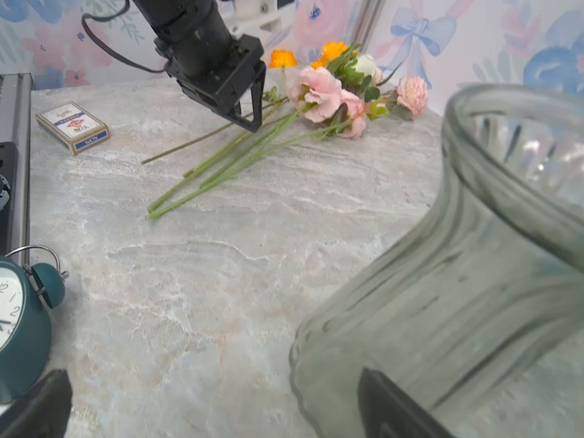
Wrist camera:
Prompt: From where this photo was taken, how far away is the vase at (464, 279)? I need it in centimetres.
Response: Maybe 13.6 cm.

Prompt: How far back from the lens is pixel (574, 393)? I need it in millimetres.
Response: Approximately 337 mm.

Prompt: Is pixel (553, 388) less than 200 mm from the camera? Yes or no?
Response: No

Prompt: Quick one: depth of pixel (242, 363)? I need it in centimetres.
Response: Looks like 25.5 cm.

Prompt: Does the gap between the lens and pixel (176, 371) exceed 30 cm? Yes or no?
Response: No

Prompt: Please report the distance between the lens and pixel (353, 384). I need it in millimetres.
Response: About 193 mm.

